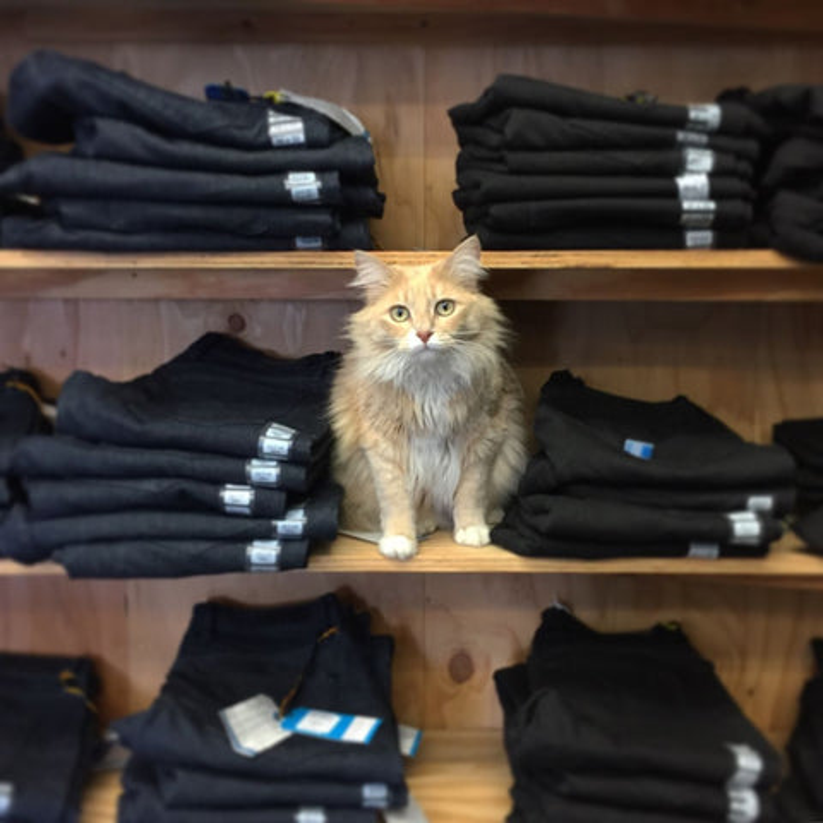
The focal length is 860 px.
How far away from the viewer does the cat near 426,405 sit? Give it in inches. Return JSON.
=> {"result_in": 40}
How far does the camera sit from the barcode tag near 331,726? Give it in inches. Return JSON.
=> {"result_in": 41}
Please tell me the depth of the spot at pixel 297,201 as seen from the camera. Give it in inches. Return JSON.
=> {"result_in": 37}
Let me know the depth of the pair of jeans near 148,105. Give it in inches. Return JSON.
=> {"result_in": 36}
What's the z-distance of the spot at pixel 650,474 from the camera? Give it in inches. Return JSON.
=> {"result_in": 38}
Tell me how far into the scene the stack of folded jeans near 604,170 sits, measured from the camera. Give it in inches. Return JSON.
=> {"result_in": 37}
